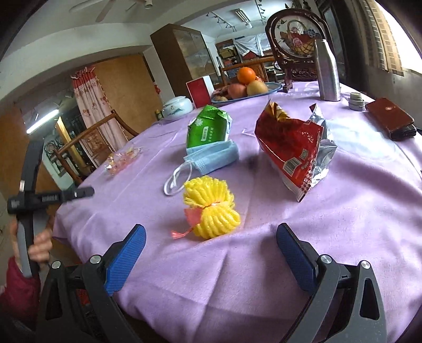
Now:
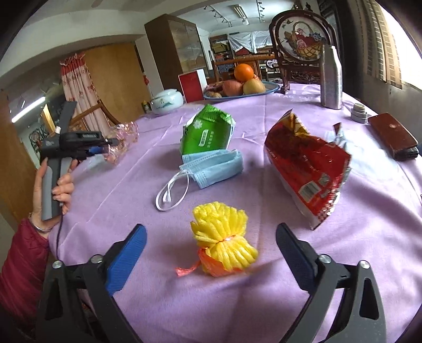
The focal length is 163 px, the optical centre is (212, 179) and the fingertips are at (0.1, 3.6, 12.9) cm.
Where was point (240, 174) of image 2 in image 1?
[237, 161]
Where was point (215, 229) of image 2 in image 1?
[199, 194]
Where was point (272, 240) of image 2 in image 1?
[259, 211]
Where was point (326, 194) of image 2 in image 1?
[306, 165]
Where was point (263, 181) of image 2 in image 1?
[256, 165]
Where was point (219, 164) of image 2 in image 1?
[215, 152]
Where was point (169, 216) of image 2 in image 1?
[174, 199]
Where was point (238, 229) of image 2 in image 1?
[221, 196]
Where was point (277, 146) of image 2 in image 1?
[265, 132]
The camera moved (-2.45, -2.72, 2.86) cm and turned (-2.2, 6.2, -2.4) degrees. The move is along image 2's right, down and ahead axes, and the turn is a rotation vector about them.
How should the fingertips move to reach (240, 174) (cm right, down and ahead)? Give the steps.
Same point in image 1: (237, 161)
Lens distortion: small
Corrected for the turn = (237, 161) rotated by (2.2, -6.2, 2.4) degrees = (220, 156)
Parallax in x = 220 − 240 = -20 px
Pixels from centre = 220 − 212 = 8 px
Depth = (focal length × move right − pixels from centre × move ahead) ÷ parallax = (163 × (-2.45) − 8 × 2.86) ÷ (-20) = (-399.35 − 22.88) ÷ (-20) = -422.23 ÷ (-20) = 21.1 cm
Right of the camera = (x − centre x) × depth ÷ focal length = (240 − 212) × 21.1 ÷ 163 = 3.6 cm
Down from the camera = (y − centre y) × depth ÷ focal length = (174 − 179) × 21.1 ÷ 163 = -0.6 cm
From the fingertips = (right, down, depth) − fingertips = (3.6, -0.6, 21.1) − (0.1, 3.6, 12.9) = (3.5, -4.2, 8.2) cm
Between the fingers? no
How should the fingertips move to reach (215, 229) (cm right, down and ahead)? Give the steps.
Same point in image 1: (199, 194)
Lens distortion: small
Corrected for the turn = (199, 194) rotated by (2.2, -6.2, 2.4) degrees = (181, 187)
Parallax in y = 187 − 229 = -42 px
Pixels from centre = 187 − 179 = 8 px
Depth = (focal length × move down − pixels from centre × move ahead) ÷ parallax = (163 × (-2.72) − 8 × 2.86) ÷ (-42) = (-443.36 − 22.88) ÷ (-42) = -466.24 ÷ (-42) = 11.1 cm
Right of the camera = (x − centre x) × depth ÷ focal length = (215 − 212) × 11.1 ÷ 163 = 0.2 cm
Down from the camera = (y − centre y) × depth ÷ focal length = (229 − 179) × 11.1 ÷ 163 = 3.4 cm
From the fingertips = (right, down, depth) − fingertips = (0.2, 3.4, 11.1) − (0.1, 3.6, 12.9) = (0.1, -0.2, -1.8) cm
Between the fingers? yes
